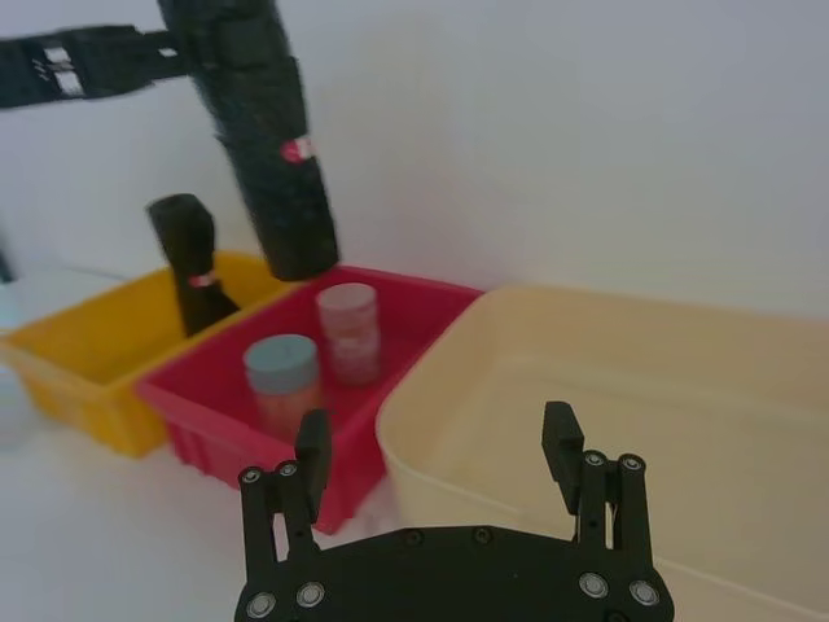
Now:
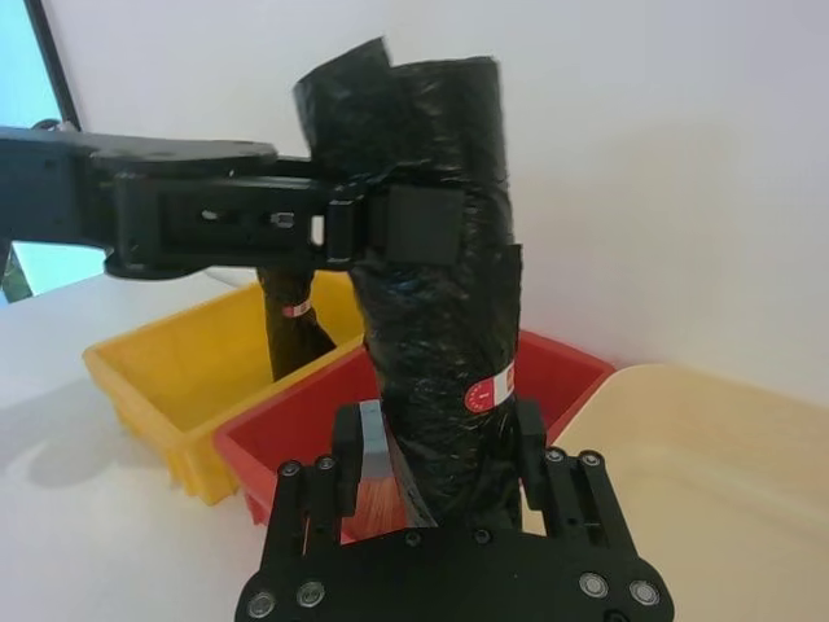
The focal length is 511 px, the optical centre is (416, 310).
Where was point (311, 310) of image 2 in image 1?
[216, 282]
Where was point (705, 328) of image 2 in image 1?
[548, 251]
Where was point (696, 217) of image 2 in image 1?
[526, 159]
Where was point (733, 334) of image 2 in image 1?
[569, 253]
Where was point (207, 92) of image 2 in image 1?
hidden
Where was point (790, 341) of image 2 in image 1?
[607, 250]
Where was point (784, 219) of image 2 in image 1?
[586, 153]
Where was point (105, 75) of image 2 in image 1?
out of view
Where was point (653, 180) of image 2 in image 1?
[491, 133]
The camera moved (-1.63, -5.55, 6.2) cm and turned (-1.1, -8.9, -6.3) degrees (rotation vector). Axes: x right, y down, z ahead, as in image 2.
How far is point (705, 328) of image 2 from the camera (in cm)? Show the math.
Same point in image 1: (548, 251)
Lens distortion: small
Corrected for the turn = (548, 251) rotated by (1.1, 8.9, 6.3) degrees = (644, 258)
Parallax in y = 258 − 328 = -70 px
Pixels from centre = 258 − 310 = -52 px
Depth = (focal length × move down − pixels from centre × move ahead) / parallax = (511 × (-5.55) − (-52) × 6.2) / (-70) = (-2836.05 − (-322.4)) / (-70) = -2513.65 / (-70) = 35.9 cm
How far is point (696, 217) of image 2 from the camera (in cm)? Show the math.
Same point in image 1: (526, 159)
Lens distortion: small
Corrected for the turn = (526, 159) rotated by (1.1, 8.9, 6.3) degrees = (631, 159)
Parallax in x = 631 − 696 = -65 px
Pixels from centre = 631 − 416 = 215 px
Depth = (focal length × move right − pixels from centre × move ahead) / parallax = (511 × (-1.63) − 215 × 6.2) / (-65) = (-832.93 − 1333) / (-65) = -2165.93 / (-65) = 33.3 cm
